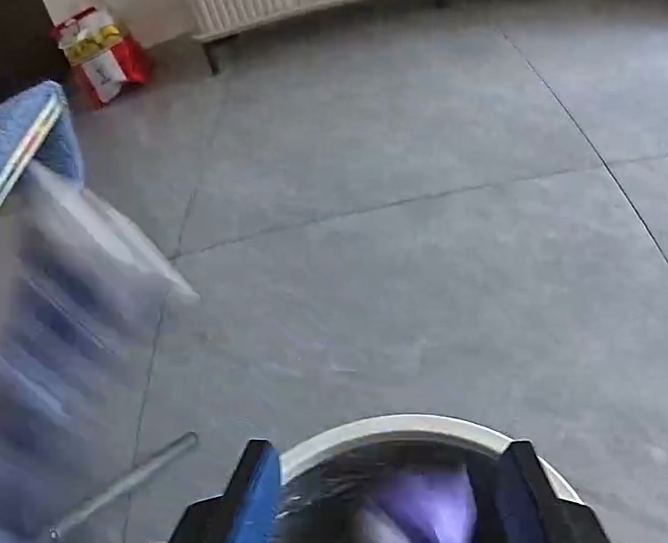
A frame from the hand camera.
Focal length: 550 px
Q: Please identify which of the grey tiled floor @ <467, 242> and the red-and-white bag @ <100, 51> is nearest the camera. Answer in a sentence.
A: Pretty sure it's the grey tiled floor.
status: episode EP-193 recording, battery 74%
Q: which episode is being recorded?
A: The episode being recorded is EP-193.
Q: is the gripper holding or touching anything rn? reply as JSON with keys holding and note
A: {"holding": null, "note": "nothing clearly gripped; the open jaws are over a round bin with a blurry purple item between them"}
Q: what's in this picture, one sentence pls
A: A gripper's open jaws hang over a round, pale-rimmed bin with a purple item in view, above a grey tiled floor.
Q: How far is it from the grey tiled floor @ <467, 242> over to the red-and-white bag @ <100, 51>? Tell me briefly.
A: ~1439 millimeters
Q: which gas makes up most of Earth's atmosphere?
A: Nitrogen
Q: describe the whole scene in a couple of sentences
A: The view looks down past two dark gripper jaws at a round bin with a pale rim and a blurry purple item, on a grey tiled floor. On the left there's a blurred blue and white shape, a bit of blue fabric and a metal rod. At the back, a red, white and yellow bag sits near a white radiator.
